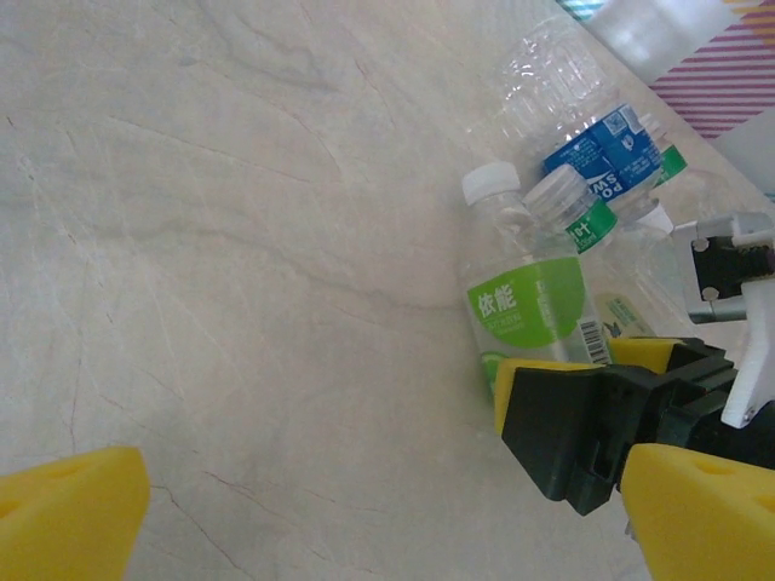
- If the gripper was sweeping rightward in the camera view to line up with the dark-green-labelled bottle at [587, 223] and stopped now, which describes its error, overshot or stopped short?
A) stopped short
B) overshot
- A) stopped short
- Judging by the camera image, is 'the gripper is not to the right of the blue-labelled bottle at [602, 150]' false or true?
A) true
B) false
- A) true
